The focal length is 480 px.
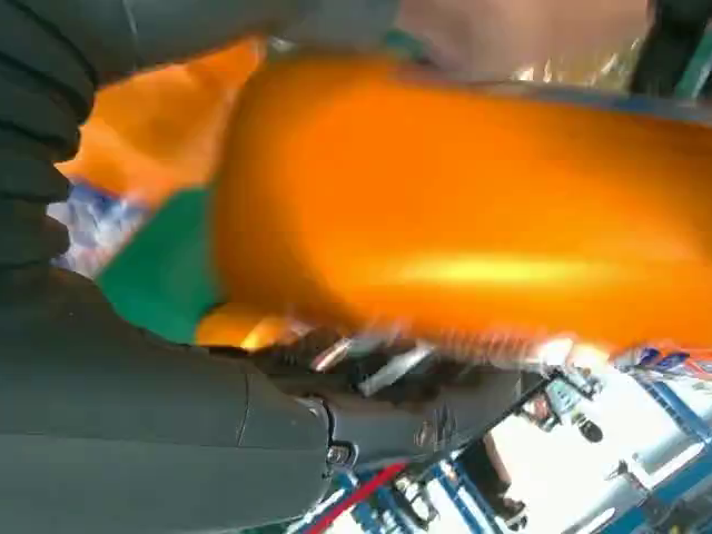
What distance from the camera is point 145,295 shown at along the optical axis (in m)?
0.375

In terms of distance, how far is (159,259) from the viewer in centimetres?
35.4

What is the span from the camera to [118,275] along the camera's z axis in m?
0.340

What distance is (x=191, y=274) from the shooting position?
390 millimetres

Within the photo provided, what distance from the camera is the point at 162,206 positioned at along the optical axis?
1.038 ft

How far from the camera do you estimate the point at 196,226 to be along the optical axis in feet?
1.147
